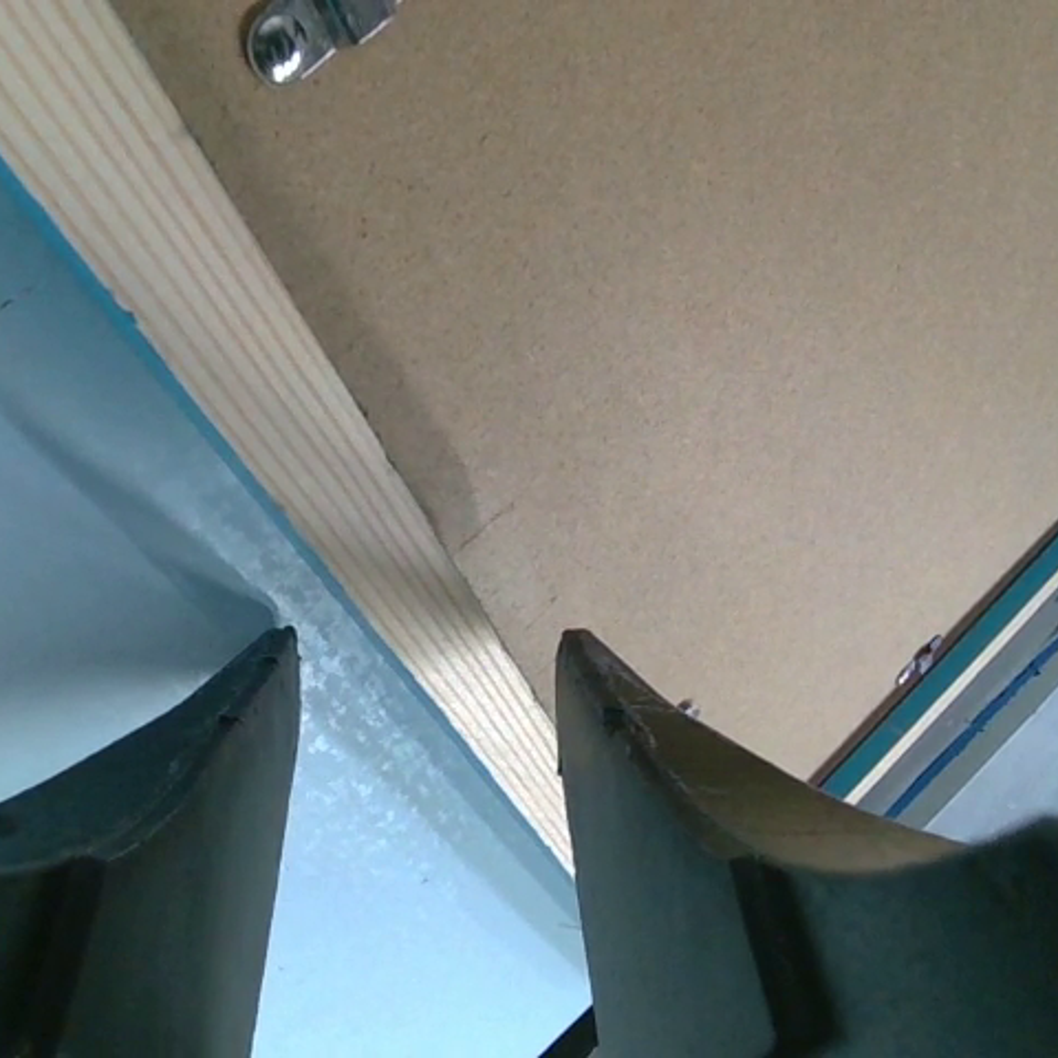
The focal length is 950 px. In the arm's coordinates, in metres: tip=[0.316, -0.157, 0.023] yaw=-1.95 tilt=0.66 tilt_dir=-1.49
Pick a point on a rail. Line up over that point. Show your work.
Rail: at (223, 333)
Going straight down, the gripper lands at: (411, 637)
Offset right in the image ≈ -0.026 m
Offset up in the image ≈ 0.059 m
Image right, in the arm's axes = (cos(yaw), sin(yaw)) = (cos(-1.95), sin(-1.95)) = (-0.370, -0.929)
Image up, in the arm's axes = (-sin(yaw), cos(yaw)) = (0.929, -0.370)
Move = offset right * image right + offset up * image up = -0.026 * (-0.370, -0.929) + 0.059 * (0.929, -0.370) = (0.064, 0.002) m
New position = tip + move = (0.316, -0.157) + (0.064, 0.002) = (0.380, -0.155) m
Distance to move = sqrt(0.064^2 + 0.002^2) = 0.064 m
Lined up before the move (within 0.02 m)? 0.064 >= 0.02, so no
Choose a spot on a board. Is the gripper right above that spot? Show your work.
Board: at (818, 287)
Going straight down, the gripper lands at: (411, 637)
Offset right in the image ≈ 0.105 m
Offset up in the image ≈ 0.033 m
Image right, in the arm's axes = (cos(yaw), sin(yaw)) = (cos(-1.95), sin(-1.95)) = (-0.370, -0.929)
Image up, in the arm's axes = (-sin(yaw), cos(yaw)) = (0.929, -0.370)
Move = offset right * image right + offset up * image up = 0.105 * (-0.370, -0.929) + 0.033 * (0.929, -0.370) = (-0.008, -0.110) m
New position = tip + move = (0.316, -0.157) + (-0.008, -0.110) = (0.308, -0.267) m
Distance to move = sqrt((-0.008)^2 + (-0.110)^2) = 0.110 m
Lined up (within 0.02 m)? 0.110 >= 0.02, so no
